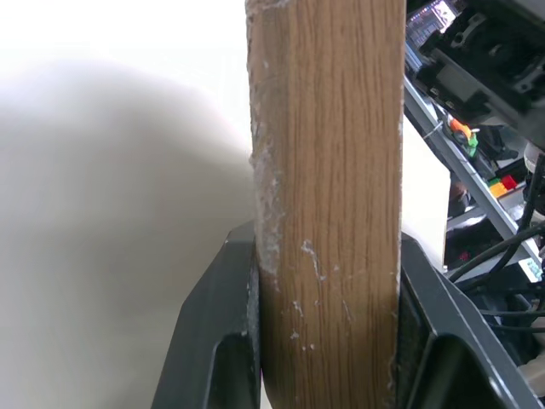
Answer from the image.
The estimated depth of the spot at pixel column 113, row 97 from the camera is 146 millimeters.
The camera's distance to the spot at pixel column 366, row 367 comes out to 63 millimeters.
The estimated distance from the spot at pixel column 291, row 239 to the spot at pixel column 309, row 324 is 16 millimeters.
The photo places the spot at pixel column 373, row 20 at a depth of 57 millimeters.
